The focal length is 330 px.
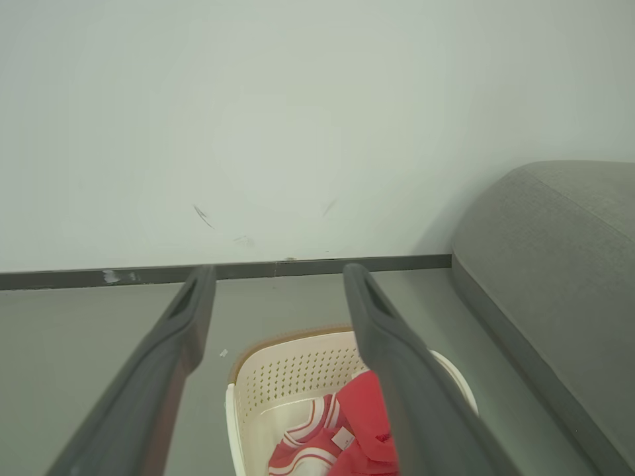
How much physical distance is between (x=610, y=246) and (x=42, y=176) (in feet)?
2.848

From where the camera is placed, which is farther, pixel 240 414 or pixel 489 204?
pixel 489 204

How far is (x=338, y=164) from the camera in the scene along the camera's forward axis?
2.020 ft

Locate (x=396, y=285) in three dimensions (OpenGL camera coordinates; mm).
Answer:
(189, -115, -815)

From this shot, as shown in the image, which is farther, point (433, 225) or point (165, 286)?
point (433, 225)

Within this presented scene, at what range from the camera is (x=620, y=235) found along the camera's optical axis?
0.470 metres

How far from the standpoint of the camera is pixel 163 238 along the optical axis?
62.3 centimetres

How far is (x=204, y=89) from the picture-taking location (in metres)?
0.472

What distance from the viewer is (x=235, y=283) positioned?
72.4cm

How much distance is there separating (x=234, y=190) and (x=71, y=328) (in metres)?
0.399

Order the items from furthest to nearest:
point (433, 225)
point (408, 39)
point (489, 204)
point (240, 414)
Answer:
point (433, 225)
point (489, 204)
point (408, 39)
point (240, 414)

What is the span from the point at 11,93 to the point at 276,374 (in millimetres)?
560

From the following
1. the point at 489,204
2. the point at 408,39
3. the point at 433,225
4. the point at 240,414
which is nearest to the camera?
the point at 240,414

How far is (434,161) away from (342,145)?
20.1 centimetres

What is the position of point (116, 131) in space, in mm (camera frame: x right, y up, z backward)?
(-316, 167, -476)

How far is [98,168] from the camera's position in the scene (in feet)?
1.654

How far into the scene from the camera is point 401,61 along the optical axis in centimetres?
52.1

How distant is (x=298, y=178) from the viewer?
0.614m

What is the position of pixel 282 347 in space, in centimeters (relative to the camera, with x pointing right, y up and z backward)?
(-4.9, -15.3, -45.4)

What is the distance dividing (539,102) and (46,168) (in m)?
0.880

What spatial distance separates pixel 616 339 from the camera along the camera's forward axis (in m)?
0.455

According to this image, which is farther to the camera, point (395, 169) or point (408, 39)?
point (395, 169)

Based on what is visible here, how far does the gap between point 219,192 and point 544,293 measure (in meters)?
0.571
